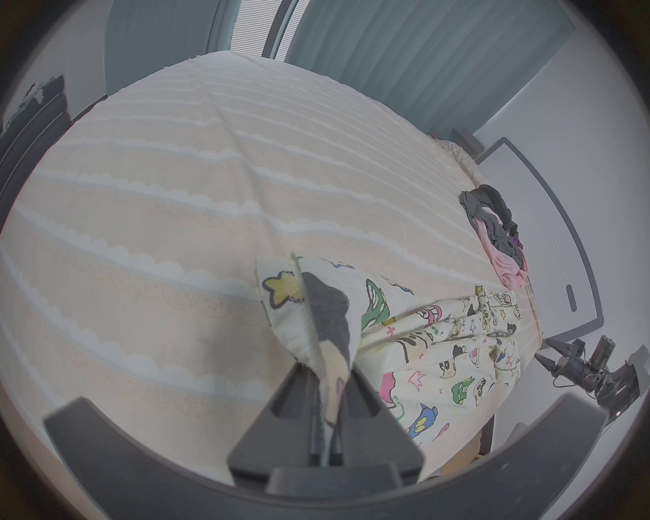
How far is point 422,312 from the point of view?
18.5 centimetres

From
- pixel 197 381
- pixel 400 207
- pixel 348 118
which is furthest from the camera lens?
pixel 348 118

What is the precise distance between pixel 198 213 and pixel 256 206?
2.31 inches

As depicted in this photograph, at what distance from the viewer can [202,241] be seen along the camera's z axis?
135 millimetres

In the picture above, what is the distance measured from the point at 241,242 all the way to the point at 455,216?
1.765 feet

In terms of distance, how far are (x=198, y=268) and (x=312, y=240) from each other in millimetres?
111

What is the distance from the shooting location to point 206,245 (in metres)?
0.136

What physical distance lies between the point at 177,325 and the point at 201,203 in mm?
115

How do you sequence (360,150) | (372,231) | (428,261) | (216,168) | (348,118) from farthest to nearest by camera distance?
1. (348,118)
2. (360,150)
3. (428,261)
4. (372,231)
5. (216,168)

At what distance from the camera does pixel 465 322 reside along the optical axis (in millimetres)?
229

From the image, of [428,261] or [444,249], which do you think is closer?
[428,261]

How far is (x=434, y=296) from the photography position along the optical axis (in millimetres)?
232

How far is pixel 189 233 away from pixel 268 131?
0.218m

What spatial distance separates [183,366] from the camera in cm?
9.2

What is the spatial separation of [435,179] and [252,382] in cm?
67.5

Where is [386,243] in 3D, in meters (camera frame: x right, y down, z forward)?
(0.085, -0.024, 0.233)

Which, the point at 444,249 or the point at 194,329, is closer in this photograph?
the point at 194,329

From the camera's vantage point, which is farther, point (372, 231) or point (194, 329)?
point (372, 231)

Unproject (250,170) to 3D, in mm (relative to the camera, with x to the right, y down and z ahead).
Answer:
(-90, -109, 189)

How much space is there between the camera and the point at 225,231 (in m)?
0.148

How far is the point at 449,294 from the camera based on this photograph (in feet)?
0.827

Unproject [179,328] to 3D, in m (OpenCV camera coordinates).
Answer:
(-0.107, 0.050, 0.102)

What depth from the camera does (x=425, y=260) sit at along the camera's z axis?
259 millimetres
